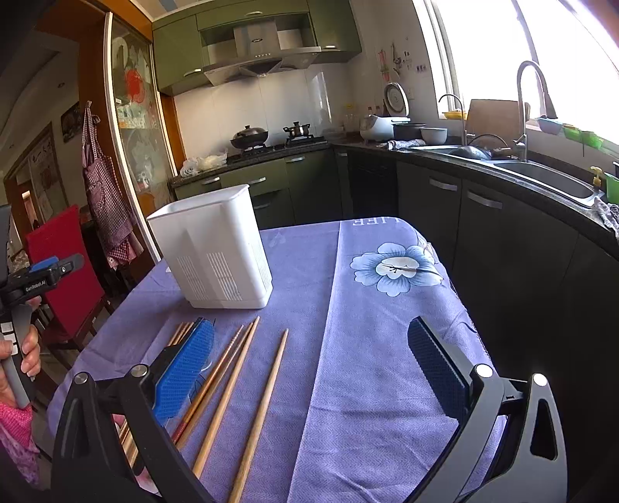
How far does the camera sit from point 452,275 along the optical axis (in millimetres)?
747

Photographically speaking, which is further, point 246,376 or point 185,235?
point 185,235

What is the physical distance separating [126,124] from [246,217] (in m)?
1.452

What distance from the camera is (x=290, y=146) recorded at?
1739 millimetres

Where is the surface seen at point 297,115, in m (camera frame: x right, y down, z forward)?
(-0.097, -1.338, 2.012)

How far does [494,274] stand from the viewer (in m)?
0.525

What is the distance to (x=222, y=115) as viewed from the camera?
1.856 meters

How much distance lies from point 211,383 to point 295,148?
1.699 m

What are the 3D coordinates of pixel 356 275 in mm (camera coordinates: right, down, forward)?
(71, 30, 345)

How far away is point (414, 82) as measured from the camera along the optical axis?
1203 millimetres

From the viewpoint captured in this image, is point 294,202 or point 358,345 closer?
point 358,345

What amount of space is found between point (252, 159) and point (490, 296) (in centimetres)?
163.4

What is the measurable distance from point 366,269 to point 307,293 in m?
0.098

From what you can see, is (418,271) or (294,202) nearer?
(418,271)

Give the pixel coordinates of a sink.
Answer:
(549, 182)

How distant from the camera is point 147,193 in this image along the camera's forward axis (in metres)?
1.236

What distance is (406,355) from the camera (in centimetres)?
21.2

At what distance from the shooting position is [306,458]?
0.139 metres
